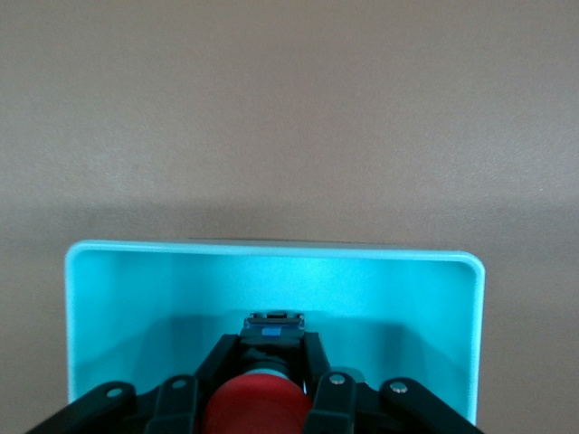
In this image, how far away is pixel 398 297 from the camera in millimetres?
185

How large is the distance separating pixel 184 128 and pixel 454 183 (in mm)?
146

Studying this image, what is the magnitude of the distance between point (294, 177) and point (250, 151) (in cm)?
2.8

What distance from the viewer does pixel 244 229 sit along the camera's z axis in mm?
190

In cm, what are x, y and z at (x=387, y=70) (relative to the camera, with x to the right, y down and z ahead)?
(4.9, -7.8, 18.0)

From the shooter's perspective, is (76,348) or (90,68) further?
(90,68)

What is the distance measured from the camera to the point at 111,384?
103 mm

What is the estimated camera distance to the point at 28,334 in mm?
202

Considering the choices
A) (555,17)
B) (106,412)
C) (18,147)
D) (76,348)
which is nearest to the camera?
(106,412)

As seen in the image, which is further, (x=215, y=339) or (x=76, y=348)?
(x=215, y=339)

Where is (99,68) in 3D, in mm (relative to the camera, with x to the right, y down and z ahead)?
(-105, -83, 189)

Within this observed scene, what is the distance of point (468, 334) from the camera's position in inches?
4.74

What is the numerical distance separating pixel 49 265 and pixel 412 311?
20.3cm

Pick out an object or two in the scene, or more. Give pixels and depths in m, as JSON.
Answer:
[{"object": "red button", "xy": [253, 412], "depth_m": 0.095}]

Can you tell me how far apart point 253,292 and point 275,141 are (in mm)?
82

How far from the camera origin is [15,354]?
0.668 feet

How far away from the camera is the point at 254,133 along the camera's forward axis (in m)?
0.19

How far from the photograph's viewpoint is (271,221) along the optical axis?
0.19 m
